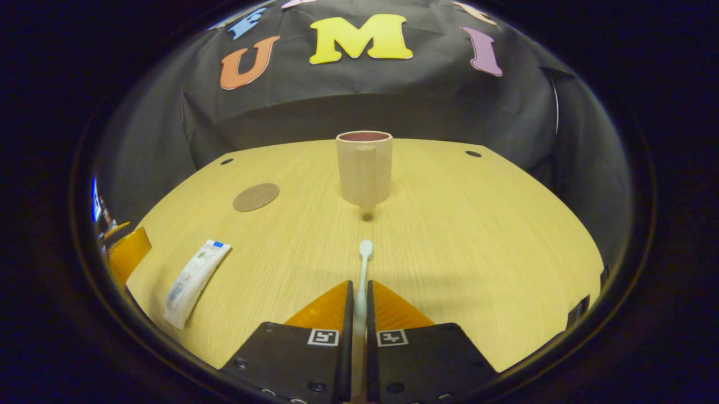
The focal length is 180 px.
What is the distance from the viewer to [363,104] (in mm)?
474

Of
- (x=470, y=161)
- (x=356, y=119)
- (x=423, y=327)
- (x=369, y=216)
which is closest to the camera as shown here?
(x=423, y=327)

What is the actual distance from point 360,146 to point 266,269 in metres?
0.188

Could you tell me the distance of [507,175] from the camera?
0.333 meters

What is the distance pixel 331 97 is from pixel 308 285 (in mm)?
572

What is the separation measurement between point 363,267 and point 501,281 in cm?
15.7

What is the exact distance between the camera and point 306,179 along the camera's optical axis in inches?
12.94

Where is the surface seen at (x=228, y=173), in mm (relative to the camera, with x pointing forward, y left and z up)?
(396, 374, 109)

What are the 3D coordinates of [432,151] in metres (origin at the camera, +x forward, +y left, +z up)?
(0.444, -0.195, 0.174)

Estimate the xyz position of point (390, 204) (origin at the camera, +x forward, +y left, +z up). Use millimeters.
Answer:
(256, -42, 4)

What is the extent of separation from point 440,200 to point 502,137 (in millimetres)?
538

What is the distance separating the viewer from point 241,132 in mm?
519

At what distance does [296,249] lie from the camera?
0.629 ft

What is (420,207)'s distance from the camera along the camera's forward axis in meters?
0.248

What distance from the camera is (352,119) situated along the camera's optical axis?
51.1 centimetres

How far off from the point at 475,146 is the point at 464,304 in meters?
0.607

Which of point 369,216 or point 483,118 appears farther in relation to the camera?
point 483,118

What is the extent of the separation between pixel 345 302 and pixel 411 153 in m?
0.416

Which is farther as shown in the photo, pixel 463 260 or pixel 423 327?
pixel 463 260

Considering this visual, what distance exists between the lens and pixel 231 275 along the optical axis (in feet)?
0.502

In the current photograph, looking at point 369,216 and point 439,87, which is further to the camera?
point 439,87

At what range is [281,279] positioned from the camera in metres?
0.157

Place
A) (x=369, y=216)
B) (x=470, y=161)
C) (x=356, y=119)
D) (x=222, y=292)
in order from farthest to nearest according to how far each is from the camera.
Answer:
(x=356, y=119), (x=470, y=161), (x=369, y=216), (x=222, y=292)
